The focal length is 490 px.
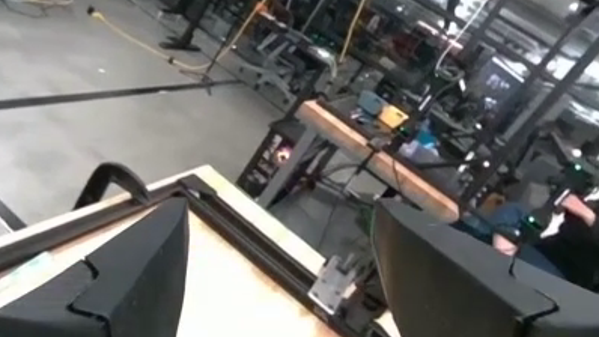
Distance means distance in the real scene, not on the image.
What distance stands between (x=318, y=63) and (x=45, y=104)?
265.5 cm

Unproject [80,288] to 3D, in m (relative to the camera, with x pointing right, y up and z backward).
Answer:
(-0.030, -0.016, -0.064)

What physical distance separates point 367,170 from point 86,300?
2074mm

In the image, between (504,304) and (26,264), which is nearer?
(504,304)

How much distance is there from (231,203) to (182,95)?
3082 mm

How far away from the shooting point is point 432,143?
2494 mm

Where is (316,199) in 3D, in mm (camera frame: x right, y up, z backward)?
(97, -191, -3168)

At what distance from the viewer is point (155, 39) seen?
4592 mm

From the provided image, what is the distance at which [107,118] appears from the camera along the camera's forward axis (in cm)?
279.3

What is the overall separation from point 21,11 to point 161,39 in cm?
157.1

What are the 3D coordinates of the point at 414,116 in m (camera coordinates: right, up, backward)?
(0.596, 0.279, -2.658)

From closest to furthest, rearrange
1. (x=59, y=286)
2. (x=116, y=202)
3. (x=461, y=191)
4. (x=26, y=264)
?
(x=59, y=286) → (x=26, y=264) → (x=116, y=202) → (x=461, y=191)

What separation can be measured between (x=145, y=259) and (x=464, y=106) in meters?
3.299

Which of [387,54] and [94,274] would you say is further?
[387,54]

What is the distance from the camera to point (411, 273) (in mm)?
90

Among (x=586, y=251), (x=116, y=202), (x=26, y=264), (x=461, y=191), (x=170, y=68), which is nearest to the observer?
(x=26, y=264)

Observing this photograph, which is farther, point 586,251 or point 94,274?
point 586,251

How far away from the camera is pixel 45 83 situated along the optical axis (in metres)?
2.683

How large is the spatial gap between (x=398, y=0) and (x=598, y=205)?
300.1cm

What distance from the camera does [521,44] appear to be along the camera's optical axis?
4.900 m

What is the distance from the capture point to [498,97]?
331.4 centimetres

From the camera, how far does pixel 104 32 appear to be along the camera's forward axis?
396.8 centimetres

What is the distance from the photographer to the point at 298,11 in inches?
187.83
